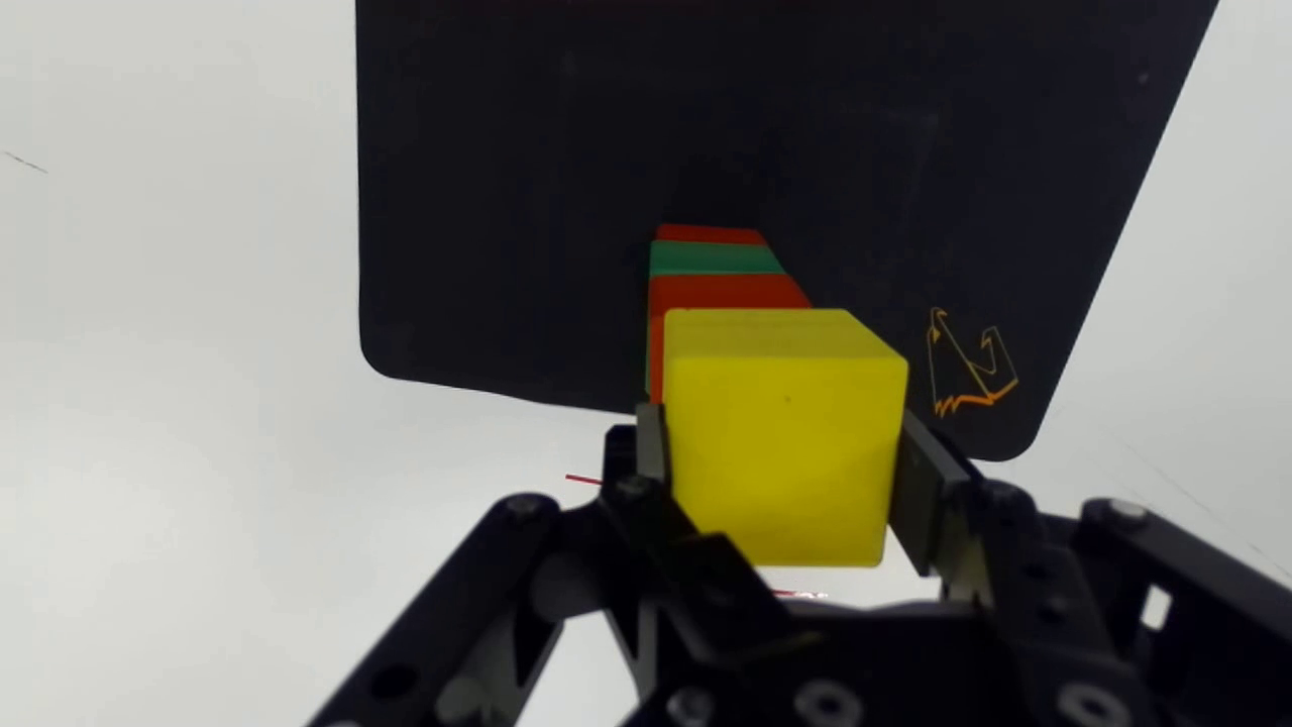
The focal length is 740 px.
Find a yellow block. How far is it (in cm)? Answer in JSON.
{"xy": [782, 377], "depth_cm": 15.5}
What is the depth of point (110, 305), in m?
0.382
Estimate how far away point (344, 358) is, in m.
0.390
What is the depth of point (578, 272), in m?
0.366
